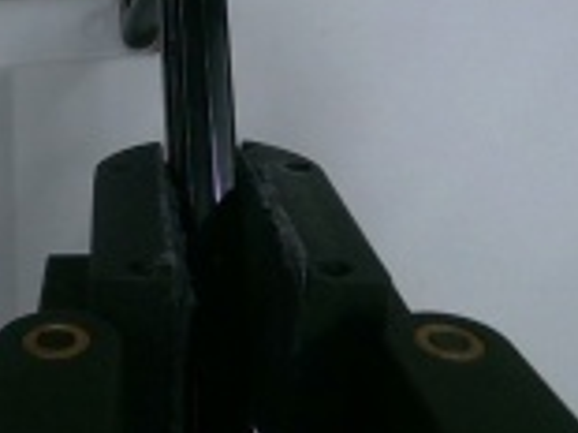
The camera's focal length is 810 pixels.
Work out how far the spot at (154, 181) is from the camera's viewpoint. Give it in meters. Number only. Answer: 0.095
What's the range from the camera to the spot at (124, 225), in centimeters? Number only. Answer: 8.6
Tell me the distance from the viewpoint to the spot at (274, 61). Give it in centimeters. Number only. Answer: 14.1
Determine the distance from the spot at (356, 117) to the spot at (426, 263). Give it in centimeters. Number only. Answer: 2.7
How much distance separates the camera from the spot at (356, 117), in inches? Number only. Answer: 5.6
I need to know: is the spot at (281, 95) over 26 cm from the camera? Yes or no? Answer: no
